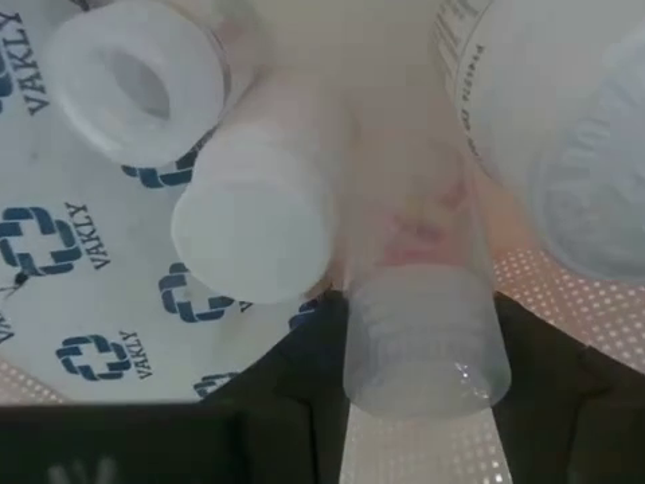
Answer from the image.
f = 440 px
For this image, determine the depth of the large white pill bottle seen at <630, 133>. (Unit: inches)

2.1 in

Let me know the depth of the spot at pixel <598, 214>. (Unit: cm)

6.0 cm

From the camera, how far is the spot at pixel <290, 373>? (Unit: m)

0.066 m

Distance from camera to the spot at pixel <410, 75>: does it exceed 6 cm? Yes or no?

Yes

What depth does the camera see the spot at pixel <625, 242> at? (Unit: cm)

6.2 cm

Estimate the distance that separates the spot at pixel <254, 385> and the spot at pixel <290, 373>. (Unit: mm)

6 mm

